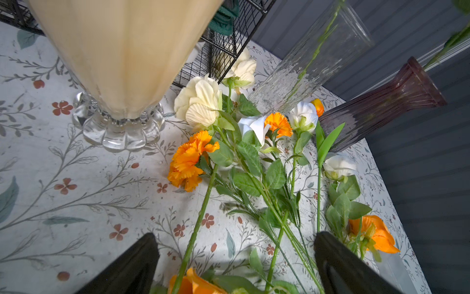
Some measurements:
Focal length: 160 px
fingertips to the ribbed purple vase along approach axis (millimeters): 232
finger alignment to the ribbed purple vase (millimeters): 306 right, 38 up
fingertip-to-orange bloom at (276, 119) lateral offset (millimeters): 76 right
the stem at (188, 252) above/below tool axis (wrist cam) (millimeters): 68 down
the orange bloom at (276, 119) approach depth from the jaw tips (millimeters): 225
